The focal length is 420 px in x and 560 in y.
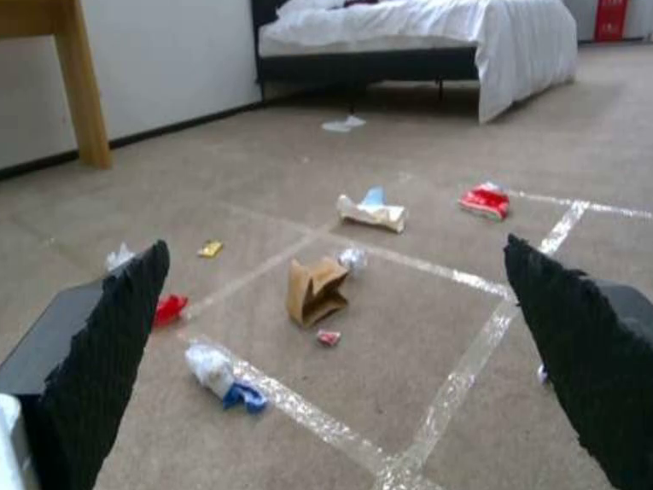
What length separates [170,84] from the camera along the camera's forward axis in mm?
2973

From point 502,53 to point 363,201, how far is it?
1.383 metres

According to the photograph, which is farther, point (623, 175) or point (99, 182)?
point (99, 182)

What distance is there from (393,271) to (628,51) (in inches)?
203.78

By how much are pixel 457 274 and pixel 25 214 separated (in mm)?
1778

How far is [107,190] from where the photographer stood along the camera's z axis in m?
1.929

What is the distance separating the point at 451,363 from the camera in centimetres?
79.5

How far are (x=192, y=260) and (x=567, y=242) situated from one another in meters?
1.072

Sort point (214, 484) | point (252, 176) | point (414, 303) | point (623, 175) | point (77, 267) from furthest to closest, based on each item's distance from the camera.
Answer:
1. point (252, 176)
2. point (623, 175)
3. point (77, 267)
4. point (414, 303)
5. point (214, 484)

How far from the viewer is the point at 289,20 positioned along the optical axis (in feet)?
10.859

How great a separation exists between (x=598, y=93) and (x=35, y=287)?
334.9cm

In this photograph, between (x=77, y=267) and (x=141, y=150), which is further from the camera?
(x=141, y=150)

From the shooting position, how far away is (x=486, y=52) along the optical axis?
7.687 feet

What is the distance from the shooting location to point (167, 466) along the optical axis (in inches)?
25.04

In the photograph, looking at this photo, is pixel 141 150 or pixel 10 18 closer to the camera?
pixel 10 18

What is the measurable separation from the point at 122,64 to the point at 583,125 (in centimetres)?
277.3

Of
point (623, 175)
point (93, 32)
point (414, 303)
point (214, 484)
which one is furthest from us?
point (93, 32)

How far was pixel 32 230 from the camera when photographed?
157.1 cm

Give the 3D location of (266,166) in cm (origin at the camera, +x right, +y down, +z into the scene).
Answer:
(-30.0, -29.8, 207.6)

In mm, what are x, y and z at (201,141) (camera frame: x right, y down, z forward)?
(-827, -517, 2725)

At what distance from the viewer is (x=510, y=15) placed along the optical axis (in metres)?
2.444

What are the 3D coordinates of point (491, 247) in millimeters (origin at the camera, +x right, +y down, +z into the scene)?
(455, 4, 1172)

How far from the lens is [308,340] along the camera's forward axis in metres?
0.883
